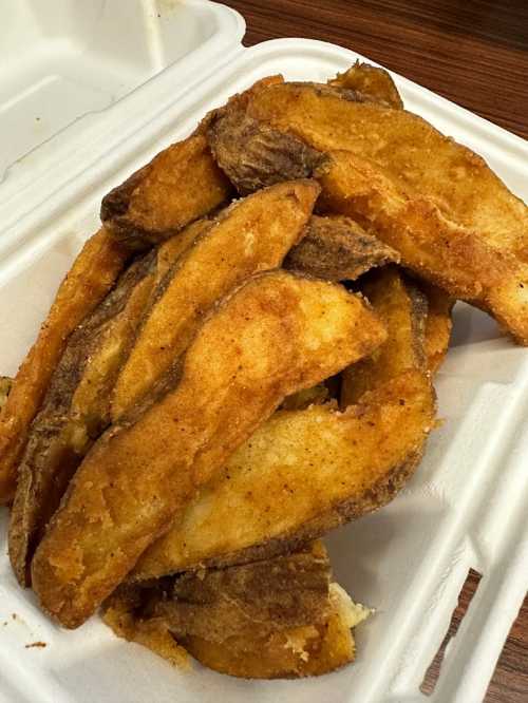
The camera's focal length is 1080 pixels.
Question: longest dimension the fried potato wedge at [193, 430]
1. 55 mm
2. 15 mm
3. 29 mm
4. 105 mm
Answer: 4.

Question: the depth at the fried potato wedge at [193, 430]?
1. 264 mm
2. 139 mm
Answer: 1.

